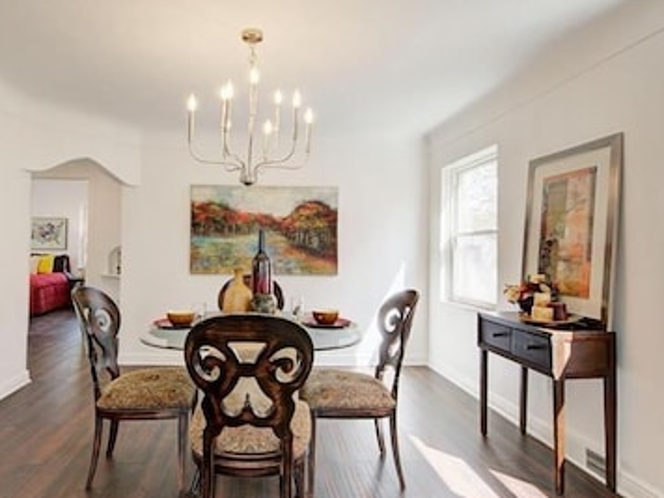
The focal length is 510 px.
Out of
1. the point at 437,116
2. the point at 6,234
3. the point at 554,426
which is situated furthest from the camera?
the point at 437,116

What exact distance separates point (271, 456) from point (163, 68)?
2.59 metres

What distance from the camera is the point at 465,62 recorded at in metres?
3.48

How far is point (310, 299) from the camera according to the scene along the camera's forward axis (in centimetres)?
554

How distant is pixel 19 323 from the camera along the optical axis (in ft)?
13.6

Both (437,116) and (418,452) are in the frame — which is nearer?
(418,452)

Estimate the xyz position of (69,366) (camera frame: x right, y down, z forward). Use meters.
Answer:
(-2.70, 1.21, 4.95)

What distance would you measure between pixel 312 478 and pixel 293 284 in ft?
9.89

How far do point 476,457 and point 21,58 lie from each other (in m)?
3.81

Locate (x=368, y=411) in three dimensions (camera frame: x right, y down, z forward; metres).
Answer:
(0.17, 0.84, 2.71)

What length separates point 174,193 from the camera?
17.5 feet

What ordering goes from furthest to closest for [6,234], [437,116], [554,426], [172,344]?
[437,116] → [6,234] → [554,426] → [172,344]

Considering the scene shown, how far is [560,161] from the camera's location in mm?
3429

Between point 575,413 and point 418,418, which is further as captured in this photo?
point 418,418

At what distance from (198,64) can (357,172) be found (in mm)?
2626

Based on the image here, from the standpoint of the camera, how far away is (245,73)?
3495 millimetres

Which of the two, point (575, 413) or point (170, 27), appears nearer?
point (170, 27)

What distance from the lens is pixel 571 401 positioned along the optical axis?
330 centimetres

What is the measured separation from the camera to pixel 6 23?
8.46 ft

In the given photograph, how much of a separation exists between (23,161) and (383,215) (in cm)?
357

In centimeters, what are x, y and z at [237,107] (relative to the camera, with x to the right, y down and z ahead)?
(-84, -123, 434)

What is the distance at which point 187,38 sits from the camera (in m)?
2.84

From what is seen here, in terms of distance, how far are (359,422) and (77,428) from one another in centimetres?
198
